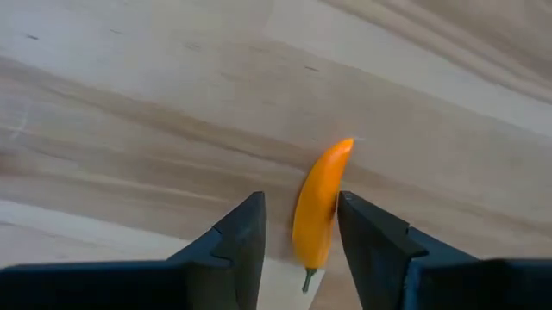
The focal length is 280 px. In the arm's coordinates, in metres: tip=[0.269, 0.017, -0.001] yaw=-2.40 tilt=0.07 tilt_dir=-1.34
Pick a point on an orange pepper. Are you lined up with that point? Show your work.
Orange pepper: pixel (315, 210)
Where the gripper would land: (308, 202)
Error right in the image ≈ 0.002 m
Error up in the image ≈ -0.003 m
Image right, in the arm's axes = (cos(yaw), sin(yaw)) = (cos(-2.40), sin(-2.40)) = (-0.737, -0.675)
Image up, in the arm's axes = (-sin(yaw), cos(yaw)) = (0.675, -0.737)
Move = error right × image right + error up × image up = 0.002 × (-0.737, -0.675) + (-0.003) × (0.675, -0.737) = (-0.003, 0.001) m
Target = tip + move = (0.269, 0.017) + (-0.003, 0.001) = (0.266, 0.018) m
Distance to move = √((-0.003)² + 0.001²) = 0.003 m
Lined up (within 0.02 m)? 0.003 < 0.02, so yes
